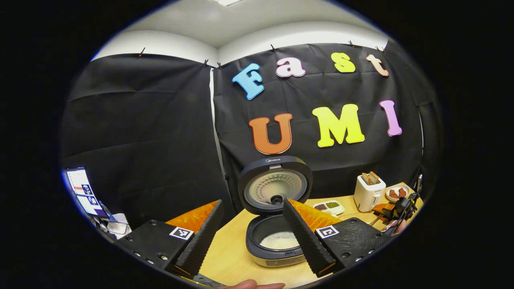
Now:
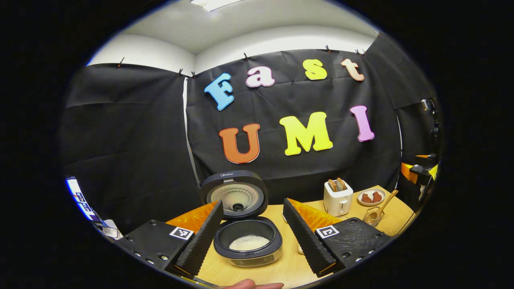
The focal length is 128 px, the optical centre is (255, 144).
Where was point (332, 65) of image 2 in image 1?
[358, 59]
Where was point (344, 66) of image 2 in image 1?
[369, 61]
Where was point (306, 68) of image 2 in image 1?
[335, 61]
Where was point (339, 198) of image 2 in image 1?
[373, 191]
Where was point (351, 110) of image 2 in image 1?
[380, 104]
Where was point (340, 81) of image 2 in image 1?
[368, 75]
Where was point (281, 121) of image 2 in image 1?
[313, 111]
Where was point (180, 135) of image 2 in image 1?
[208, 124]
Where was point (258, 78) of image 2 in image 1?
[288, 69]
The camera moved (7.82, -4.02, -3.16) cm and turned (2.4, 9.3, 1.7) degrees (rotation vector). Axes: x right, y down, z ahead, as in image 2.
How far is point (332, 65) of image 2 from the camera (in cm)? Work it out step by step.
Match in image 1: (358, 59)
Lens distortion: too large to triangulate
Depth by eye ≈ 69.8 cm
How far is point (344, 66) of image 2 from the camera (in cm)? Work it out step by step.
Match in image 1: (369, 61)
Lens distortion: too large to triangulate
Depth by eye ≈ 65.2 cm
